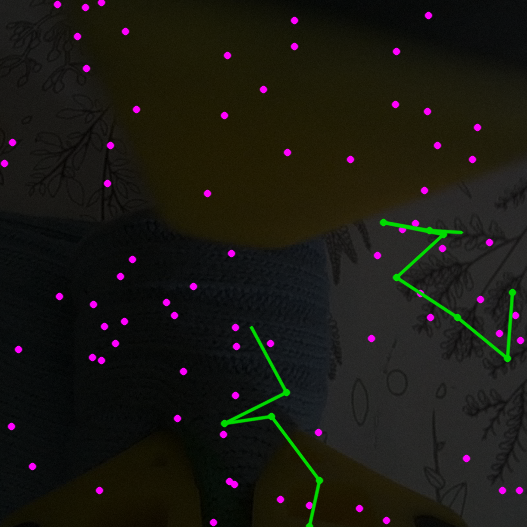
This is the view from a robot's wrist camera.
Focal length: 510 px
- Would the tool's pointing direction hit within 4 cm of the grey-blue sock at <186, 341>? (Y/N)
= Y
